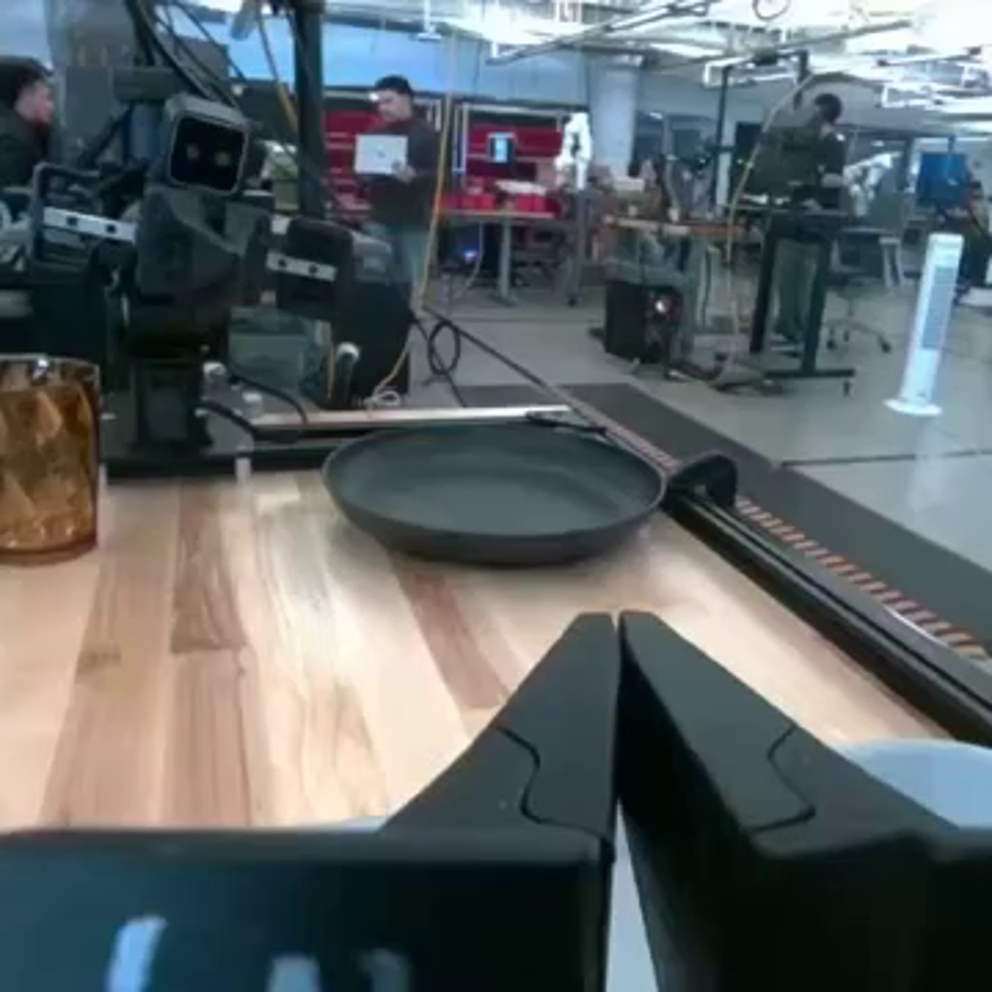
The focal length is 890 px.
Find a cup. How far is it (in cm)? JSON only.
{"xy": [17, 400], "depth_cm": 50.5}
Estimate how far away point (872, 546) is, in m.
2.819
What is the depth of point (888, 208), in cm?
508.3
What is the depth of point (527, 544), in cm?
57.5
